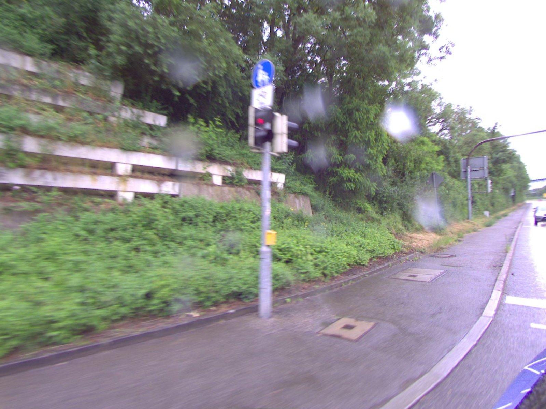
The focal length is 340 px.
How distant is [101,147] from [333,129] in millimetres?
8958

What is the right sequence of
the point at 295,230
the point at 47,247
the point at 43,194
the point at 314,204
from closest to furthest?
1. the point at 47,247
2. the point at 43,194
3. the point at 295,230
4. the point at 314,204

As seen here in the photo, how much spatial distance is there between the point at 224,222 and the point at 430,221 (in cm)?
1242

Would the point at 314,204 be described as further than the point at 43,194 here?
Yes

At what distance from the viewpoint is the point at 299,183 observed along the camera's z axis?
454 inches

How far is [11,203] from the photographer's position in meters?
5.51

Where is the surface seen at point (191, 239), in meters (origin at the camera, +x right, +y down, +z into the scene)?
(-1.56, 0.64, 6.41)

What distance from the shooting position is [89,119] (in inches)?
269

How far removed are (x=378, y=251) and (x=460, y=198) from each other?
17.4 metres

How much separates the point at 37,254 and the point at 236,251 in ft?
10.8

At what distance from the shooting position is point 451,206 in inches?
773

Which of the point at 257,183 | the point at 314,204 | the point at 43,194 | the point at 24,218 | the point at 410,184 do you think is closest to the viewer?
the point at 24,218

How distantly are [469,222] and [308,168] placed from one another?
13.6m

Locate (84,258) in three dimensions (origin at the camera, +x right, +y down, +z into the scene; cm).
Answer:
(-280, 77, 495)

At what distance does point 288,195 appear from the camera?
10294 millimetres

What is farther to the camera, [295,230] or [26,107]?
[295,230]

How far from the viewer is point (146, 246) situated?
5.81 meters

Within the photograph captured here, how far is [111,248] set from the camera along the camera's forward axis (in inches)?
219

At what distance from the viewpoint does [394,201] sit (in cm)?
1436

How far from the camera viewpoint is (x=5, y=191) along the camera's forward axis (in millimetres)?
5857

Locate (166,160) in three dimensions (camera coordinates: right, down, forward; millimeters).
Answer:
(-2436, -965, 7698)

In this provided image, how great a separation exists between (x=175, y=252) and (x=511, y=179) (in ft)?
232

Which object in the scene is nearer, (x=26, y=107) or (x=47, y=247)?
(x=47, y=247)
